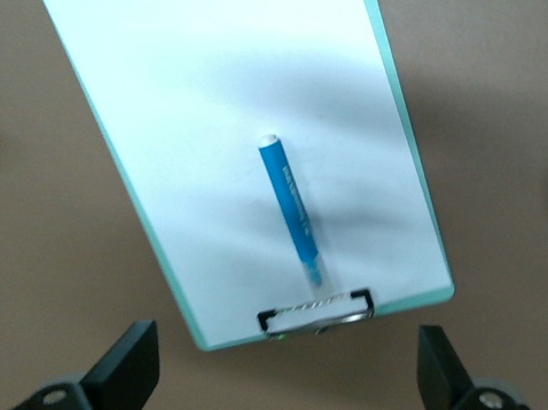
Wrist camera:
How far left/right must the TCP travel to sit in line with the clipboard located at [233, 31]? In cm, please.

4.9 to the left

How far past the fingertips, in the pointing direction, is the blue marker? In cm, please. Digits only.

15.7

how far left right up down to get on the blue marker
In cm, please.

2.3 to the left, 6.0 up

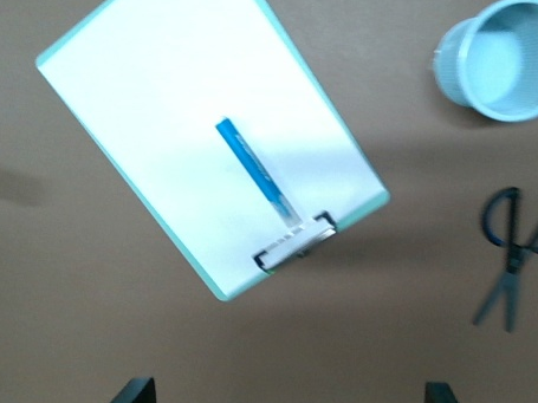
How far left/right must the TCP travel to sit in line with the clipboard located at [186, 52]? In cm, please.

12.0 to the left

How far past the fingertips, in the pointing direction, is the blue marker located at [257, 171]? In cm, please. Digits only.

30.4

how far left right up down to get on the blue marker located at [257, 171]
In cm, please.

5.4 to the left, 8.0 up

